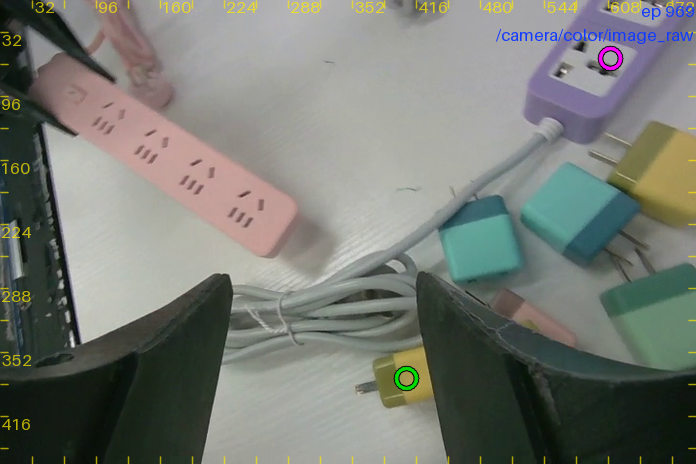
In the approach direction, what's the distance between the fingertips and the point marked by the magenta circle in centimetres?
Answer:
14.8 centimetres from the fingertips.
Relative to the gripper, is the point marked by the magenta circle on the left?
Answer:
No
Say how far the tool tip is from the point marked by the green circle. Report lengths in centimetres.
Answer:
About 10.3 centimetres straight-line.
